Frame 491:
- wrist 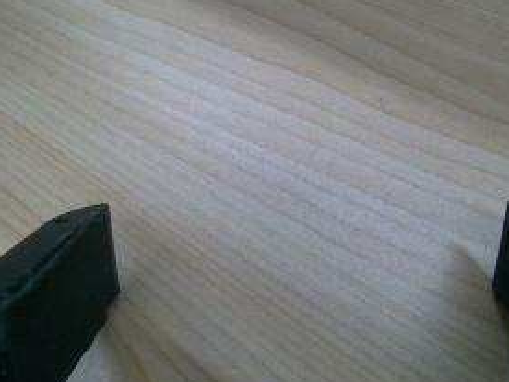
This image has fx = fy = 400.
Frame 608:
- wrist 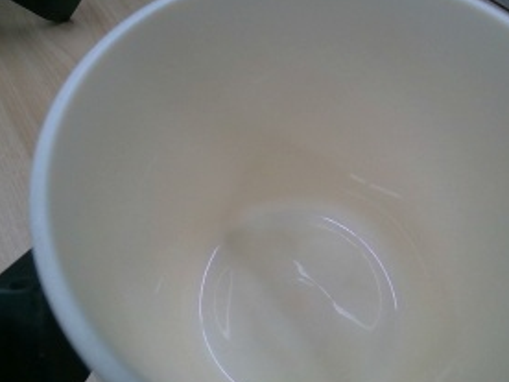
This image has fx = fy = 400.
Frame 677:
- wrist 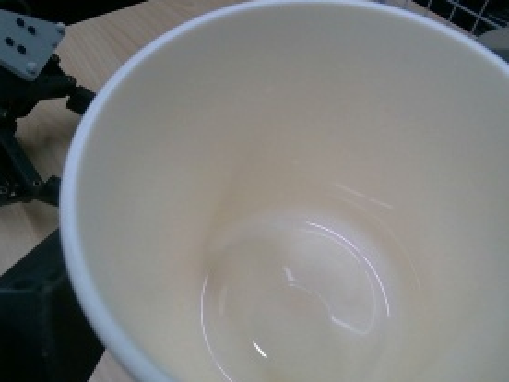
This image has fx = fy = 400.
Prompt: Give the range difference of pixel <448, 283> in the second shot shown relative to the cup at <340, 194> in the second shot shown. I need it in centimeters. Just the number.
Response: -3.1

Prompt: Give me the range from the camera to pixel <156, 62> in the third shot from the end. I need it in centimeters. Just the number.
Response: 13.2

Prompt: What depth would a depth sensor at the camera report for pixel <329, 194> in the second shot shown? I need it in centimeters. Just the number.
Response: 13.6

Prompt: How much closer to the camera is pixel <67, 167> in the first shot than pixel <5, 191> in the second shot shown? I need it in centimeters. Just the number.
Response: 4.4

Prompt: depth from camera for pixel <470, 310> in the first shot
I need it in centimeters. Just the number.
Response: 9.3

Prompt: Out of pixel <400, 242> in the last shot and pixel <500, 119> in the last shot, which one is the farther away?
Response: pixel <400, 242> in the last shot

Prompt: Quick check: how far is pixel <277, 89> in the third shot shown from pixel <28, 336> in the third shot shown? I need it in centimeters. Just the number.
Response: 7.7

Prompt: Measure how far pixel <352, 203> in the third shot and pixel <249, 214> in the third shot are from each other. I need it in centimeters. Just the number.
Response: 3.5

